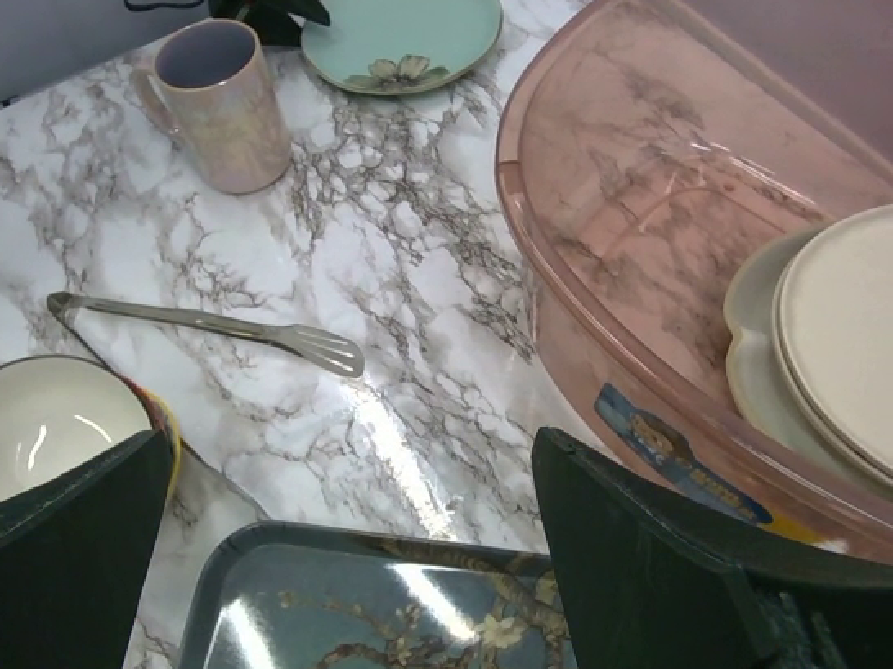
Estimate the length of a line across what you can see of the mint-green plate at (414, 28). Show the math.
Physical size ≈ 19.6 cm
Edges: (305, 30), (499, 30)
Apparent size = 499 - 305 = 194 px
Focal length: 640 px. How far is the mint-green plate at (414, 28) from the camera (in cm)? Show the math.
Distance from the camera = focal length * physical size / apparent size = 640 * 19.6 / 194 = 64.7 cm
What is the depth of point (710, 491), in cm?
33.4
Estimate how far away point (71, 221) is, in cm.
59.1
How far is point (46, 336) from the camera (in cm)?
53.0
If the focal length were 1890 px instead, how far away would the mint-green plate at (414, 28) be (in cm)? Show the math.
Distance from the camera = focal length * physical size / apparent size = 1890 * 19.6 / 194 = 190.9 cm
